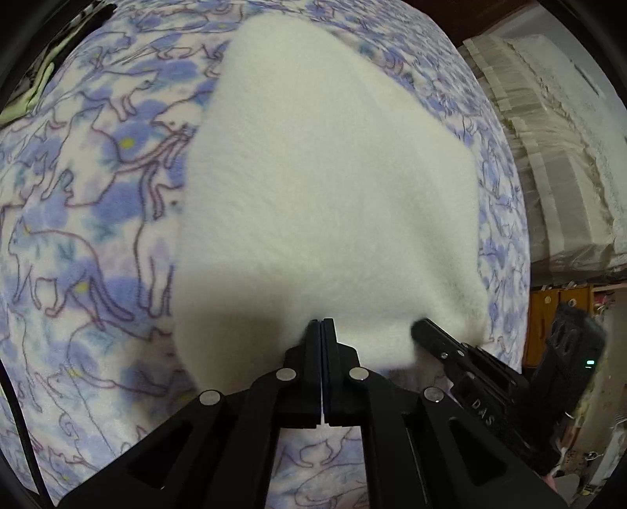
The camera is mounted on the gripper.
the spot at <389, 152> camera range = 193 mm
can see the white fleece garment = true
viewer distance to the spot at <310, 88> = 174 mm
